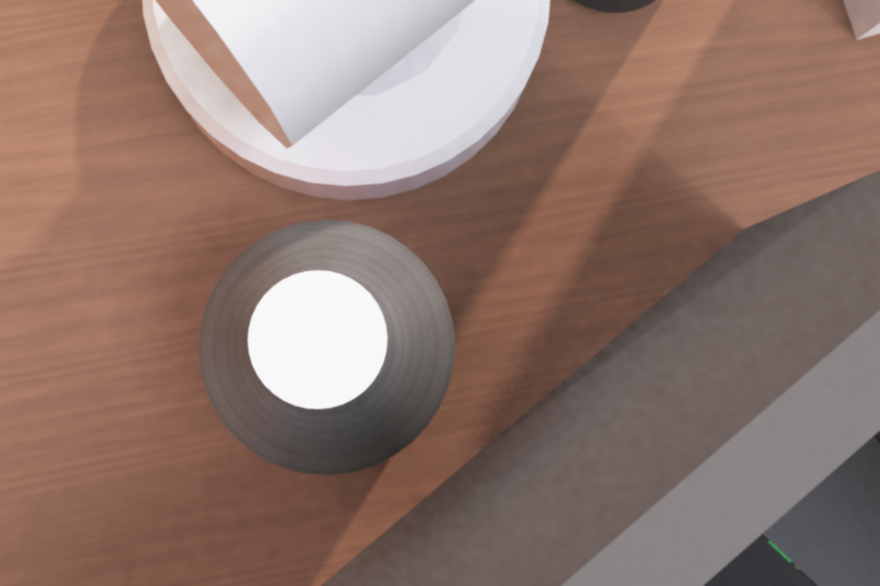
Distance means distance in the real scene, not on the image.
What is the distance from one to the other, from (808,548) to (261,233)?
216mm

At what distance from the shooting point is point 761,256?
300 millimetres

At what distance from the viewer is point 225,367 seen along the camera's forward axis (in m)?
0.270

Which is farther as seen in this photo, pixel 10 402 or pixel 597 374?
pixel 10 402

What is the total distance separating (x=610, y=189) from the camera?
15.29 inches

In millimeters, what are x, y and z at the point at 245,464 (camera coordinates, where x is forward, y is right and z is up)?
(374, -66, -58)

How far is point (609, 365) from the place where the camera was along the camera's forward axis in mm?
330

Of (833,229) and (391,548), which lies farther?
(391,548)

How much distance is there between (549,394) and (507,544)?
169 millimetres

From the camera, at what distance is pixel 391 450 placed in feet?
0.916

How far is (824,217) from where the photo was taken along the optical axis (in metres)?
0.280

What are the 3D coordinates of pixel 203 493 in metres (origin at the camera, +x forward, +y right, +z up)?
(0.372, -0.080, -0.068)

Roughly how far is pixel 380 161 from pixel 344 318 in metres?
0.118

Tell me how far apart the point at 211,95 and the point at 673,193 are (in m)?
0.162

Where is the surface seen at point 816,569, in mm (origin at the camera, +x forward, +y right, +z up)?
(378, 129, -95)

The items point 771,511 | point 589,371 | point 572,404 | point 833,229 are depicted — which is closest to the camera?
point 771,511

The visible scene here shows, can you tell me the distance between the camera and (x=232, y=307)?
0.889 feet

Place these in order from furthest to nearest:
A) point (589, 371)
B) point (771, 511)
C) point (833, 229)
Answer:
point (589, 371)
point (833, 229)
point (771, 511)

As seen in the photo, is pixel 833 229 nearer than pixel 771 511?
No

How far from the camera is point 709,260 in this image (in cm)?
38.0

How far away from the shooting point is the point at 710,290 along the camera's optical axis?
1.028ft

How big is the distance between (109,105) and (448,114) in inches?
4.76

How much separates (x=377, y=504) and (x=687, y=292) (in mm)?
126
